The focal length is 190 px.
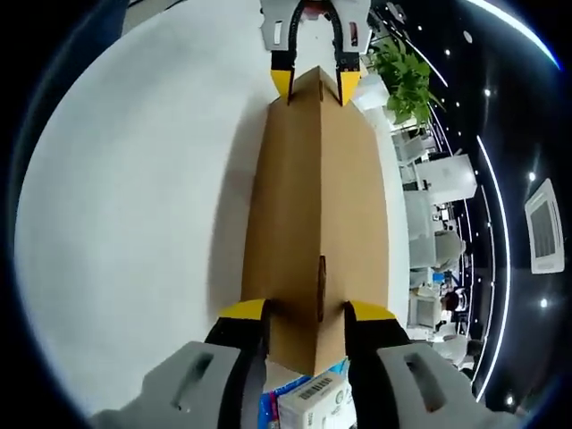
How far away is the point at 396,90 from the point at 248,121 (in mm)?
610

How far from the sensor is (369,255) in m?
0.161

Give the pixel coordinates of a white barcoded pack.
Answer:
[312,394]

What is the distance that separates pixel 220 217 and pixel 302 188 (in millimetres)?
85

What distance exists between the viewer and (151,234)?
0.384 feet

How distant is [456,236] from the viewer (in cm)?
176.7

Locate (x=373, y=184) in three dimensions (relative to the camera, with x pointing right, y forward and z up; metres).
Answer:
(0.084, 0.197, 0.037)

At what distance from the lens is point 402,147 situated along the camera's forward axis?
219.7 cm

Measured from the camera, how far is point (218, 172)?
0.172 meters

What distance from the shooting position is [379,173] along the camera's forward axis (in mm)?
223

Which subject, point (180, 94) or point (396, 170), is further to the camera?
point (396, 170)

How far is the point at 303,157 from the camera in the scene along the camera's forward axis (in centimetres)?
14.7

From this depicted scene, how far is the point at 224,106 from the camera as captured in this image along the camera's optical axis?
0.598 feet

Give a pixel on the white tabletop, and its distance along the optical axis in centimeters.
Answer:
(135, 223), 10.7 centimeters

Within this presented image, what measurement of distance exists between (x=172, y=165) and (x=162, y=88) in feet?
0.302

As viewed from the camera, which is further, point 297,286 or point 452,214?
point 452,214

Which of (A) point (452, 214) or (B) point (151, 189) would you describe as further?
(A) point (452, 214)

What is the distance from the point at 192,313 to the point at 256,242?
0.089 metres

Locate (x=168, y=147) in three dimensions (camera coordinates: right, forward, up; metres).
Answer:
(-0.116, 0.132, 0.063)
